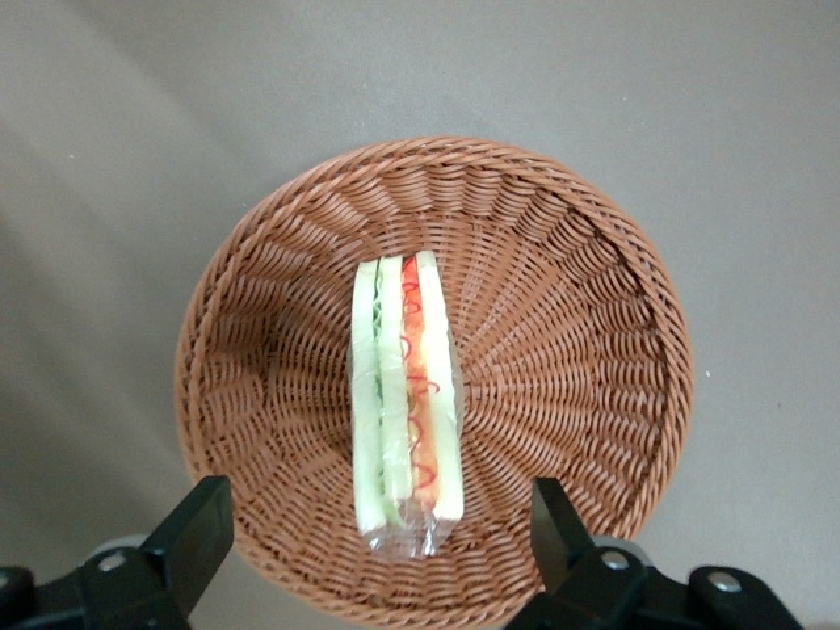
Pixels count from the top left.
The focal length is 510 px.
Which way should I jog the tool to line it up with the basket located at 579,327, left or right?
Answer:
right
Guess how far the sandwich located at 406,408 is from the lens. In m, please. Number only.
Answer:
0.240
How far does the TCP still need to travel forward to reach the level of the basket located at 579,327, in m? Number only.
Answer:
0.170
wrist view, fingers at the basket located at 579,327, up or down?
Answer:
up
